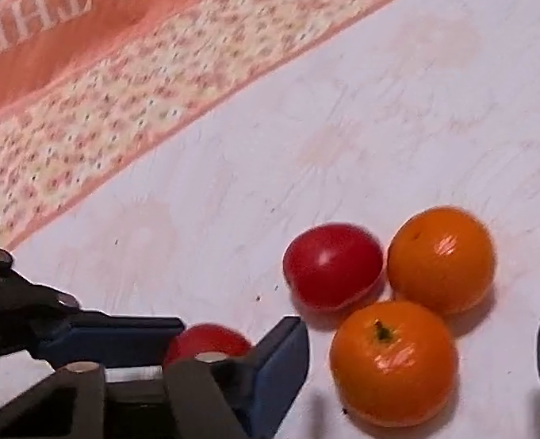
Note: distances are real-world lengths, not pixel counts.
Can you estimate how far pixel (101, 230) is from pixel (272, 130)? 9.3 centimeters
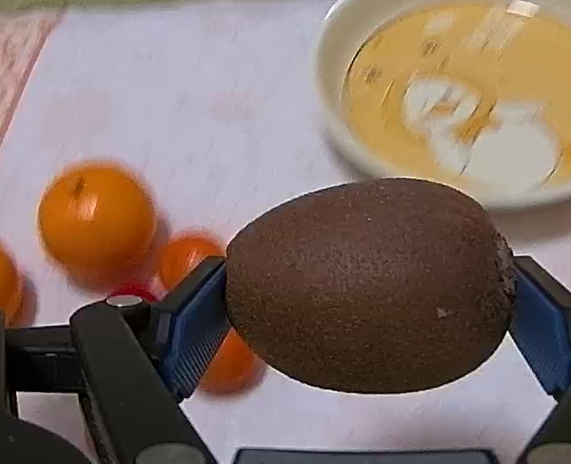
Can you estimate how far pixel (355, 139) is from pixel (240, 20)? 16.1 centimeters
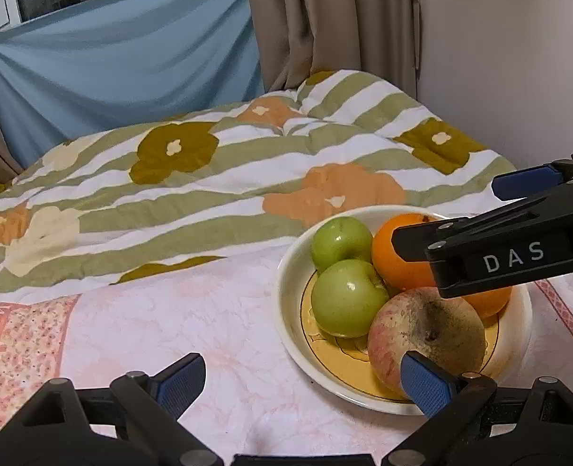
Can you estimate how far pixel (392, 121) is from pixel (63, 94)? 126.7 centimeters
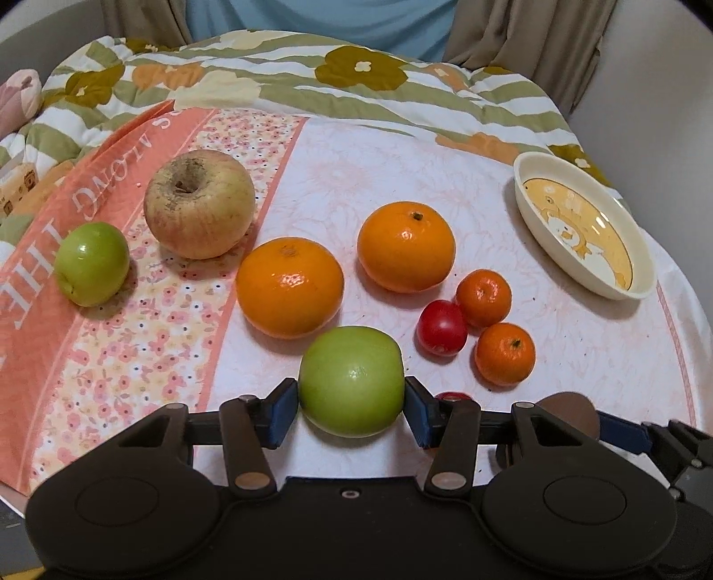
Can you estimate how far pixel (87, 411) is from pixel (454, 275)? 26.2 centimeters
